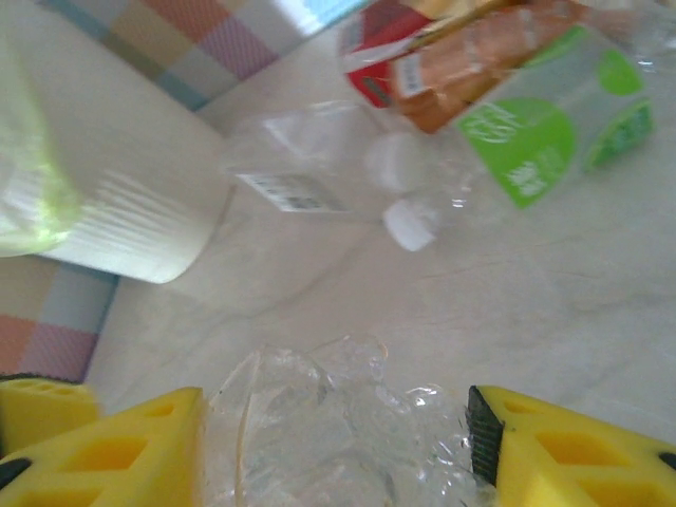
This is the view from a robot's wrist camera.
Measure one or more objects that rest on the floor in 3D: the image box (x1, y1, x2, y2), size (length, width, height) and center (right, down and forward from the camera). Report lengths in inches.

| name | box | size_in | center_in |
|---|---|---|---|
| clear plastic bottle | [378, 25, 653, 251] | [5.4, 2.9, 2.3] | [3.6, -2.3, 9.4] |

